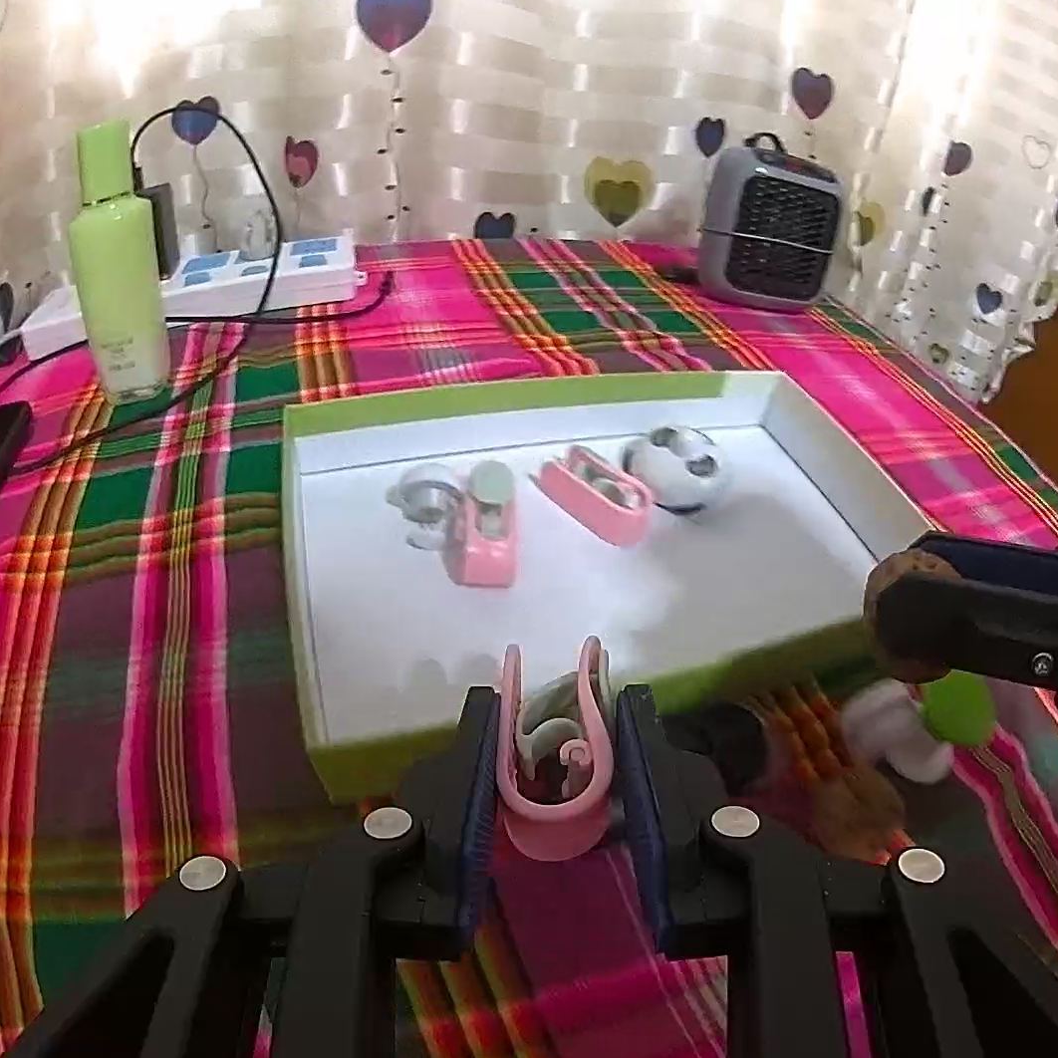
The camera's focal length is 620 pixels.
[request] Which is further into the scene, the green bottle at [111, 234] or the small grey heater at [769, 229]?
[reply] the small grey heater
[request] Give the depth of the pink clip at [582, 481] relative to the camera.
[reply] 23.7 cm
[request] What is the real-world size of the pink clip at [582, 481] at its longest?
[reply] 4.8 cm
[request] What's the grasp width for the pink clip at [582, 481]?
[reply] 2.6 cm
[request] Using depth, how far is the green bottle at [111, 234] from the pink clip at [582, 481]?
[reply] 25.7 cm
